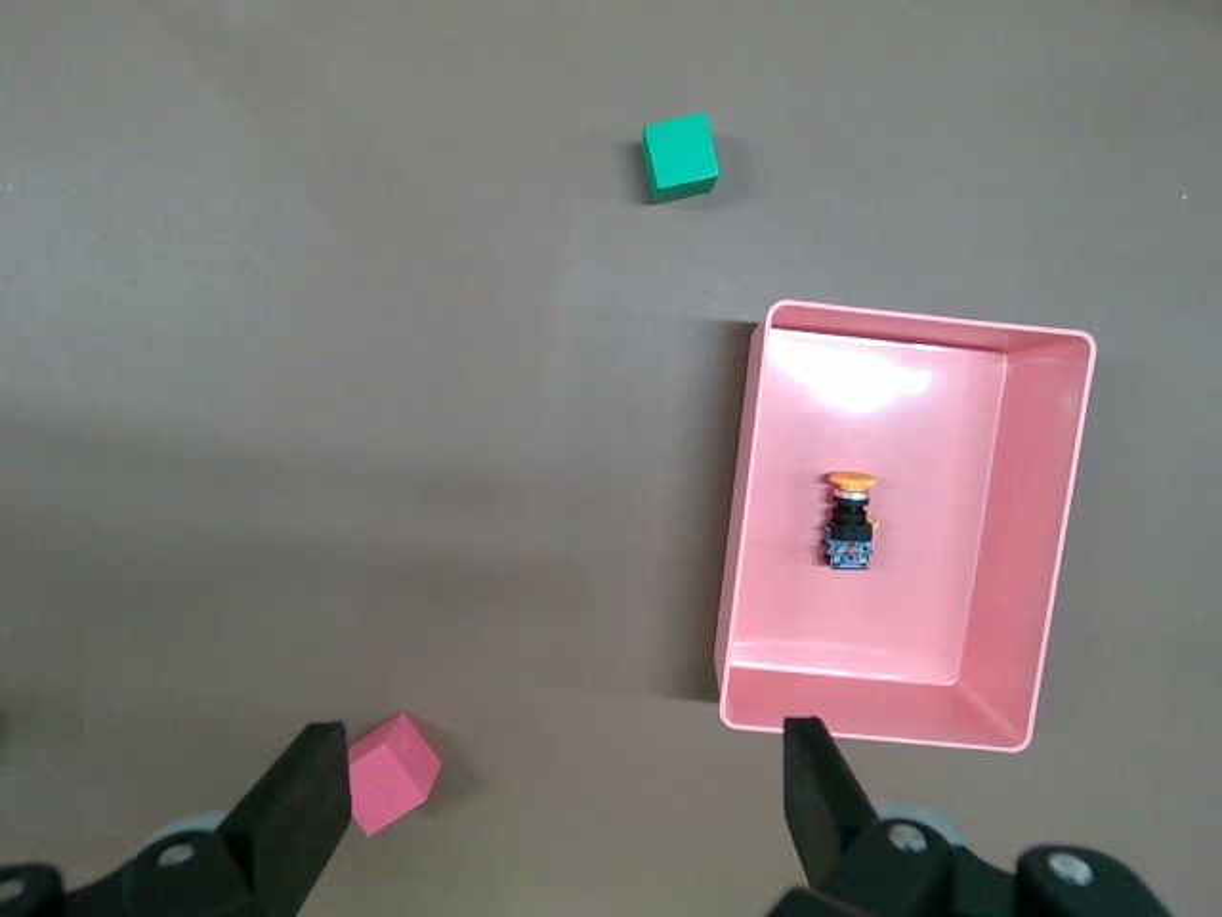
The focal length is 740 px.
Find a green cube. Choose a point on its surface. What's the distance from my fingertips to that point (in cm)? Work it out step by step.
Where the fingertips would meet: pixel (566, 730), depth: about 16.4 cm
Green cube: pixel (680, 157), depth: about 56.2 cm
Forward = object depth - fingertip depth = 56.2 - 16.4 = 39.8 cm
Right of the fingertips: about 6.0 cm
Down from the fingertips: about -29.1 cm
Total distance = sqrt(forward^2 + right^2 + down^2) = sqrt(39.8^2 + 6.0^2 + (-29.1)^2) = 49.7 cm
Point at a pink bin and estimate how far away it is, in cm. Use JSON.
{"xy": [919, 648], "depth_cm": 65.6}
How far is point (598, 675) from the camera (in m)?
0.657
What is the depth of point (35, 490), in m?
0.633
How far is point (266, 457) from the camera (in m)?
0.632
